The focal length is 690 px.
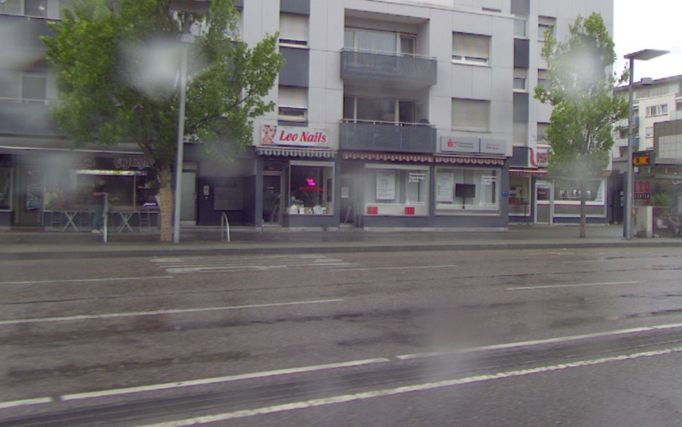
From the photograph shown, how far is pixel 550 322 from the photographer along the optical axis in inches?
299

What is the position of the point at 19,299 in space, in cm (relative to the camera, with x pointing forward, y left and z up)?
(800, 376, -96)

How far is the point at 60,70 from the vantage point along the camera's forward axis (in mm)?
19863

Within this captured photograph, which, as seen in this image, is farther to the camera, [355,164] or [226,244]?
[355,164]

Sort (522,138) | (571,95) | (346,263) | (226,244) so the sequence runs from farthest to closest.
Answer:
(522,138), (571,95), (226,244), (346,263)

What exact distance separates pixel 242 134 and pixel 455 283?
13.2 m

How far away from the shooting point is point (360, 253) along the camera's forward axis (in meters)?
14.3

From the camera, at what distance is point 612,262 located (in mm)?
13747

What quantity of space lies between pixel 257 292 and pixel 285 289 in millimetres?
396

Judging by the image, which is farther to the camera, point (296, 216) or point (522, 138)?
point (522, 138)

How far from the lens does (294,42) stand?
87.4 ft

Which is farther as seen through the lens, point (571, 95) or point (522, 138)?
point (522, 138)

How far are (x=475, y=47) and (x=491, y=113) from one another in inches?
114

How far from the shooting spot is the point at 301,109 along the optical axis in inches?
1060

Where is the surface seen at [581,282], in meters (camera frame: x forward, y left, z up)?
(10.85, -3.79, -1.04)

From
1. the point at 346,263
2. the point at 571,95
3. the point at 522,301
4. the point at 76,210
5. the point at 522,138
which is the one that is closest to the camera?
the point at 522,301

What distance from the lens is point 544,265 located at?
1287cm

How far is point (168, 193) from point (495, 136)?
15312 millimetres

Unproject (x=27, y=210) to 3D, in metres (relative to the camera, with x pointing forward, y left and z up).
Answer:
(26.48, 12.16, 0.14)

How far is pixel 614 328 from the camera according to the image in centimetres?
722

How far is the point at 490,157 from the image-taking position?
30.0 metres

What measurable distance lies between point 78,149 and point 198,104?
686 centimetres

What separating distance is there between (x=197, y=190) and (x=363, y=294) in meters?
19.8
